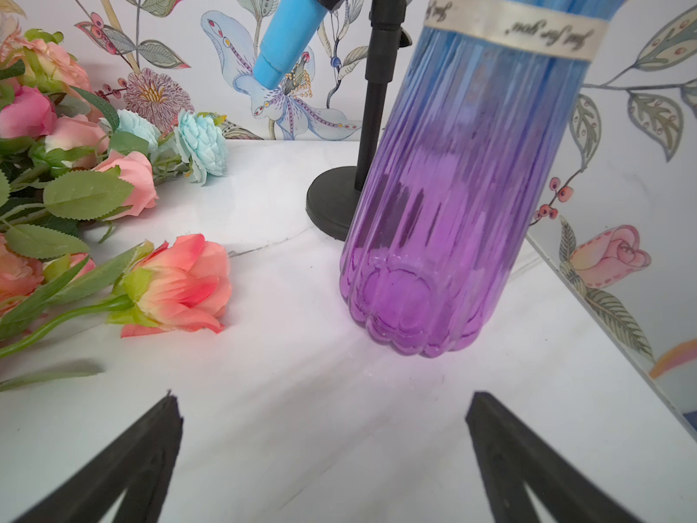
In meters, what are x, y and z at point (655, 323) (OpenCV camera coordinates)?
(0.261, 0.049, 0.277)

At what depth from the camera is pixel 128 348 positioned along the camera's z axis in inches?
7.08

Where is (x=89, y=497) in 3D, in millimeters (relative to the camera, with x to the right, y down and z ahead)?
(-53, 45, 57)

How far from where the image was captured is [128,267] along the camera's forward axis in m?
0.169

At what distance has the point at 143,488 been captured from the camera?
0.078 meters

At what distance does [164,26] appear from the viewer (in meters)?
0.324

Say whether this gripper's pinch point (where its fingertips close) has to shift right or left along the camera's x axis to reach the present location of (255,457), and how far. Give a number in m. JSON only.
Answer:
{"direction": "left", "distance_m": 0.042}

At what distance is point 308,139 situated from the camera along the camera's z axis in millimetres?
448

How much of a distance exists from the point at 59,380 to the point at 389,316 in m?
0.203

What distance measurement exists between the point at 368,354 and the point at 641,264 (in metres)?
0.264

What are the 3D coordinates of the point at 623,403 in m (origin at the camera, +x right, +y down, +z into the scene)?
(0.173, 0.083, 0.205)

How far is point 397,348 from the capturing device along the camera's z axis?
0.204 metres

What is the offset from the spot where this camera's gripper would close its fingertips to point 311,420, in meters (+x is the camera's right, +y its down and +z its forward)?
(-0.014, 0.038, 0.073)

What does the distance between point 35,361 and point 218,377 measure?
11.1 centimetres

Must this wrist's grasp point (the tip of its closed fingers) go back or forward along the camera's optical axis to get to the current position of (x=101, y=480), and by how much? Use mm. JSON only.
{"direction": "back", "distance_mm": 37}

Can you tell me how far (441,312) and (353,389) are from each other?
0.070m

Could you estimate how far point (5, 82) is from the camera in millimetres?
208

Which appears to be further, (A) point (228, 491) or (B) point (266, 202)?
(B) point (266, 202)

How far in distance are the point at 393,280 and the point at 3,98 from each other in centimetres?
33.3

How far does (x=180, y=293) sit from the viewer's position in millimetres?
176

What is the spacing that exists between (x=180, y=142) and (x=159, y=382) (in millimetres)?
208

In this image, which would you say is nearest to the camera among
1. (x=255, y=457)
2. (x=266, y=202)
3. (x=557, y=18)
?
(x=557, y=18)

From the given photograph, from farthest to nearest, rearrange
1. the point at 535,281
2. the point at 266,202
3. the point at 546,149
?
1. the point at 266,202
2. the point at 535,281
3. the point at 546,149

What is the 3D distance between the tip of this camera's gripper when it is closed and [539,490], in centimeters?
5.7

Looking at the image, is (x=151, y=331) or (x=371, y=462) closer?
(x=371, y=462)

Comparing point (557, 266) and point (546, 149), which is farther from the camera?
point (557, 266)

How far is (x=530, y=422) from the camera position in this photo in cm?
18.8
